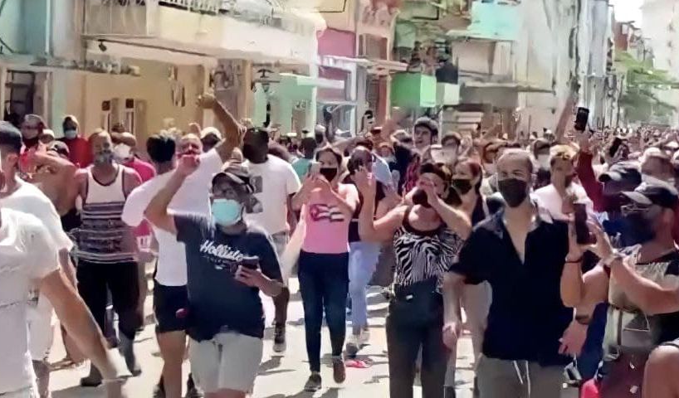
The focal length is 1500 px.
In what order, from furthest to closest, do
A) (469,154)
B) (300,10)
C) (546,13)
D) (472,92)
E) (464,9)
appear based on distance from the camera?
(546,13), (472,92), (464,9), (300,10), (469,154)

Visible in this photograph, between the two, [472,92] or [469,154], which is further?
[472,92]

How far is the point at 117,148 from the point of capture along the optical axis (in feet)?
38.7

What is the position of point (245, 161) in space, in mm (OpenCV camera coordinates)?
(-630, -253, 10035)

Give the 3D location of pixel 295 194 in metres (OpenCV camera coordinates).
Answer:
(-0.32, -0.03, 10.88)

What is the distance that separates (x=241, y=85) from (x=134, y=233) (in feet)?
62.3

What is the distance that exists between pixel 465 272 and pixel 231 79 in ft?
72.9

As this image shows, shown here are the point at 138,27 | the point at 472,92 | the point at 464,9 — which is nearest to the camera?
the point at 138,27

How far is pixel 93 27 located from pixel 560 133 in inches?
411

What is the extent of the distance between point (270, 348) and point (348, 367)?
3.09ft

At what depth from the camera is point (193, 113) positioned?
88.6 ft

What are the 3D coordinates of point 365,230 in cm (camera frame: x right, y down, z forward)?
(15, 18, 858)

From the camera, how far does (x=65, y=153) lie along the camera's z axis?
12747 mm

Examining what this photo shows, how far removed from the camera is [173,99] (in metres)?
26.0

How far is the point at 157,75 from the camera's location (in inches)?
1001

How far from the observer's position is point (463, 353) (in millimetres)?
12402

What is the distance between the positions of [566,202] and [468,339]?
5.44m

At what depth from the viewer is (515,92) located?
59.1m

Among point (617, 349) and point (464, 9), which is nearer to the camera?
point (617, 349)

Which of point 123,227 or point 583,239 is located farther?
point 123,227

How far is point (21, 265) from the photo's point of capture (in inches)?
193

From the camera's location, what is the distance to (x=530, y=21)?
61459 millimetres

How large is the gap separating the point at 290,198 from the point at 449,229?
122 inches
